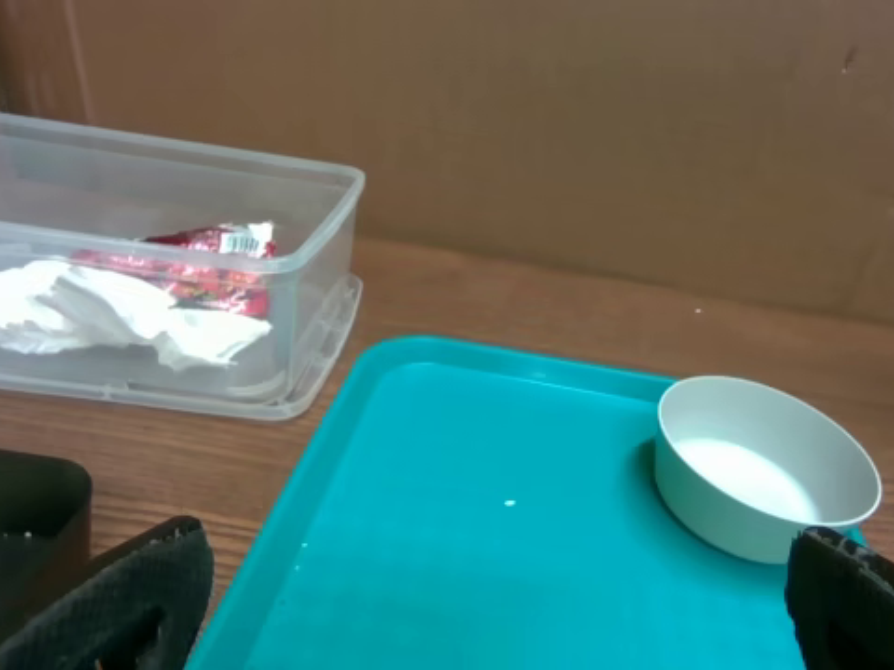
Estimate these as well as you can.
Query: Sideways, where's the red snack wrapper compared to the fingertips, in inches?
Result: left 6.2 inches
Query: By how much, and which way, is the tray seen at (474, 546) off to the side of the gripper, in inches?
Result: left 0.6 inches
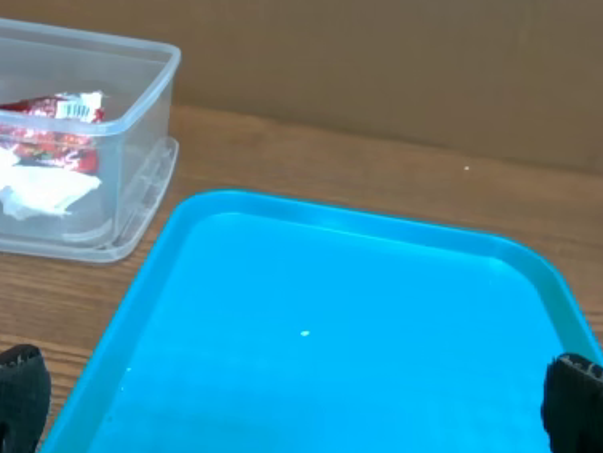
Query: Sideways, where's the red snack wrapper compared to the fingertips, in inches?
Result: left 6.1 inches
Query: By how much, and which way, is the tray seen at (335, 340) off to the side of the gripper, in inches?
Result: right 0.9 inches
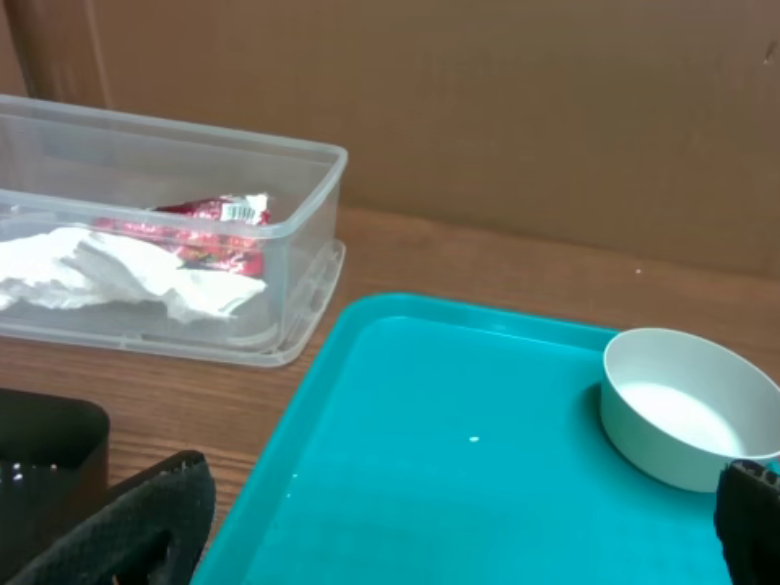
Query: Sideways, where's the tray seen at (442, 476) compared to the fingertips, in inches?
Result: left 0.6 inches
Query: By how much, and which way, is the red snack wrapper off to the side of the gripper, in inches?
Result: left 6.2 inches
